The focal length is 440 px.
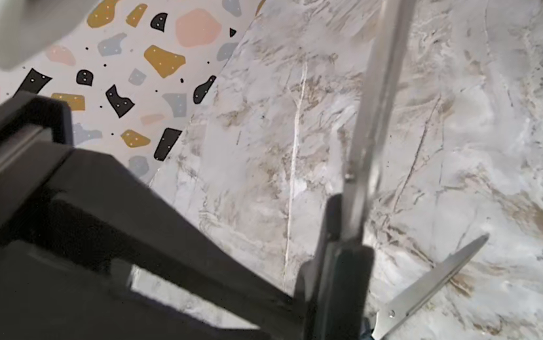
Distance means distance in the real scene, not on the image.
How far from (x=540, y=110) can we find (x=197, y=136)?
1.418 feet

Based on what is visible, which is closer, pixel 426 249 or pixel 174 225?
pixel 174 225

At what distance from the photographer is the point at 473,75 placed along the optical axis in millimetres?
312

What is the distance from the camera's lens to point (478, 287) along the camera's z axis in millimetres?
264

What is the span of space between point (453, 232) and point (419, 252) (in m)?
0.028

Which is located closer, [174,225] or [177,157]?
[174,225]

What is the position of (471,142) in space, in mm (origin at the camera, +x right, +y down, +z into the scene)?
(143, -18, 297)

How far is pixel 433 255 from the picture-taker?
293mm

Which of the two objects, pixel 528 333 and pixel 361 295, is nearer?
pixel 361 295

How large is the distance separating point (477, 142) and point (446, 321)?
0.115m

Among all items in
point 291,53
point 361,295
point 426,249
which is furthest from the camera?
point 291,53

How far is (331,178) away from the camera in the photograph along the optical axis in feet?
1.283

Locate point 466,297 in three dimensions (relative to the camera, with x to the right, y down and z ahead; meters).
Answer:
(0.125, 0.075, 0.267)

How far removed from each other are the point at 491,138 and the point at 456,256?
80 millimetres

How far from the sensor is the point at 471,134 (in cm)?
29.9

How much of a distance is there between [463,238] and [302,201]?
0.534ft

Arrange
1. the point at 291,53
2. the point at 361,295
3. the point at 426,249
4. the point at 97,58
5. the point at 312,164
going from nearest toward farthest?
the point at 361,295 → the point at 426,249 → the point at 312,164 → the point at 291,53 → the point at 97,58

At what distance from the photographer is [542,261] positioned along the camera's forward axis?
23.9 cm

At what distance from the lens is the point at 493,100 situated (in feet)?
0.965

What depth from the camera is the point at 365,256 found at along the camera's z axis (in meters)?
0.101

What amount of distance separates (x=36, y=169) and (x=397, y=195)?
0.895ft

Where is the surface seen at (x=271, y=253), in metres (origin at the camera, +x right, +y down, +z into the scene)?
(0.003, 0.073, 0.421)

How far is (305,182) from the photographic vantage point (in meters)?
0.416
